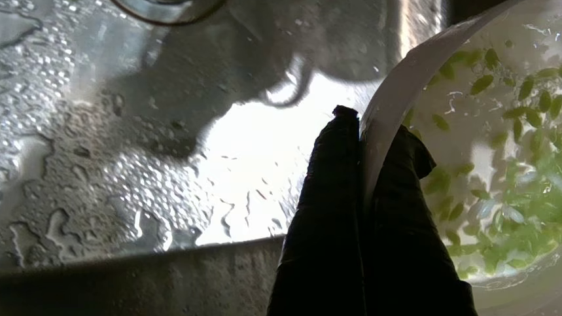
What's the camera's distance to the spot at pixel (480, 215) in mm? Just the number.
166
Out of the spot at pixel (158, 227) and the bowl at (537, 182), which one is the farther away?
spot at pixel (158, 227)
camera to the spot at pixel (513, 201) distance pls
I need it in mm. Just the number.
166
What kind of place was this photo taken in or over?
A wet metal sink
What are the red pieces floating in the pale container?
The pieces in the pale container are green, not red.
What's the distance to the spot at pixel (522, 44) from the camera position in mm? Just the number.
147
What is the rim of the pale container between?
The two black gripper fingers
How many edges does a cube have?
A cube has twelve edges.
